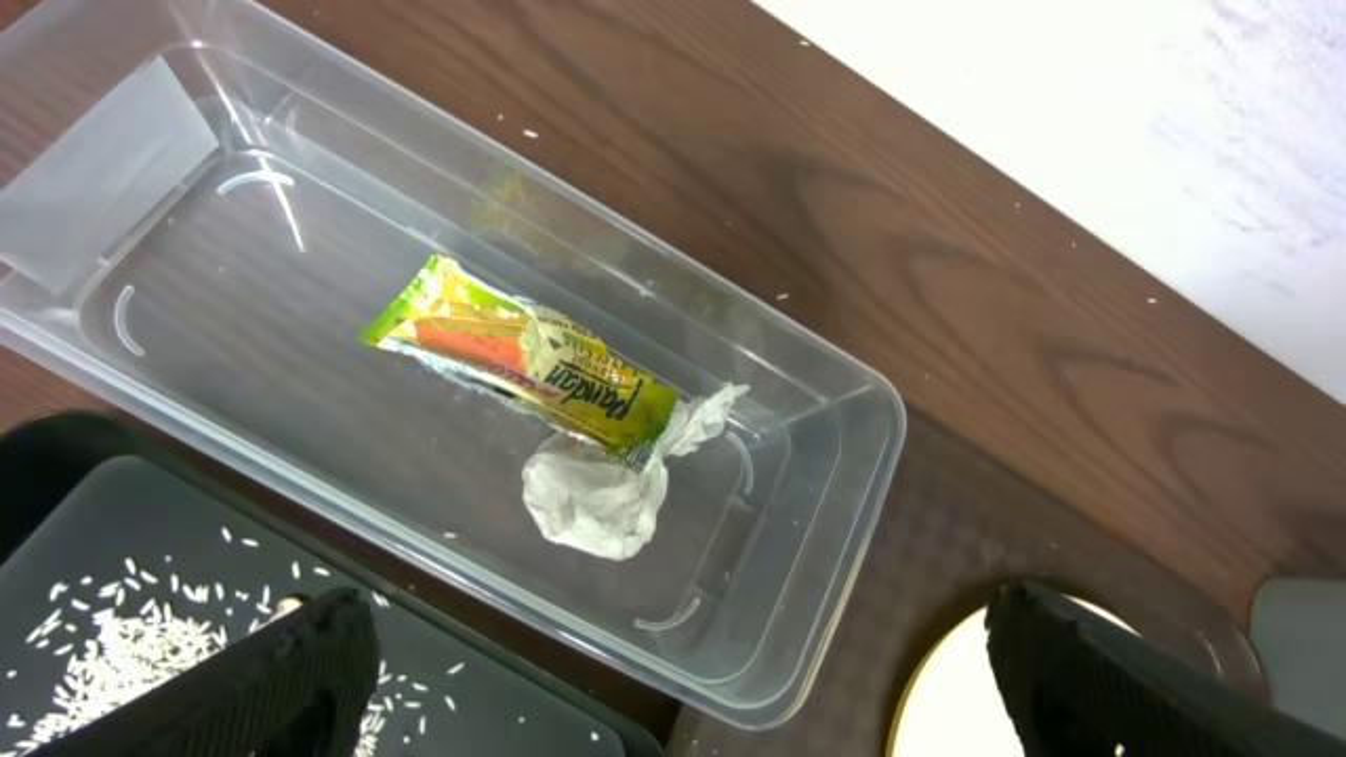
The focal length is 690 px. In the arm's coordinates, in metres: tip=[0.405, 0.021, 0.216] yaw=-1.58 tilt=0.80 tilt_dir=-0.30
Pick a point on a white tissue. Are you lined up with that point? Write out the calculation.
White tissue: at (596, 501)
Going straight down, the gripper lands at: (533, 601)
Gap right in the image: about 0.022 m
Gap up in the image: about 0.040 m
Image right, in the arm's axes = (cos(yaw), sin(yaw)) = (cos(-1.58), sin(-1.58)) = (-0.009, -1.000)
Image up, in the arm's axes = (-sin(yaw), cos(yaw)) = (1.000, -0.009)
Move = gap right * image right + gap up * image up = 0.022 * (-0.009, -1.000) + 0.040 * (1.000, -0.009) = (0.040, -0.022) m
Target = tip + move = (0.405, 0.021) + (0.040, -0.022) = (0.445, -0.001) m
Distance to move = sqrt(0.040^2 + (-0.022)^2) = 0.046 m
Lined up (within 0.02 m)? 0.046 >= 0.02, so no
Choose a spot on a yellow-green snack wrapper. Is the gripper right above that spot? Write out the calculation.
Yellow-green snack wrapper: at (493, 339)
Going straight down, the gripper lands at: (533, 601)
Gap right in the image: about -0.026 m
Gap up in the image: about 0.110 m
Image right, in the arm's axes = (cos(yaw), sin(yaw)) = (cos(-1.58), sin(-1.58)) = (-0.009, -1.000)
Image up, in the arm's axes = (-sin(yaw), cos(yaw)) = (1.000, -0.009)
Move = gap right * image right + gap up * image up = -0.026 * (-0.009, -1.000) + 0.110 * (1.000, -0.009) = (0.110, 0.025) m
Target = tip + move = (0.405, 0.021) + (0.110, 0.025) = (0.515, 0.046) m
Distance to move = sqrt(0.110^2 + 0.025^2) = 0.113 m
Lined up (within 0.02 m)? 0.113 >= 0.02, so no
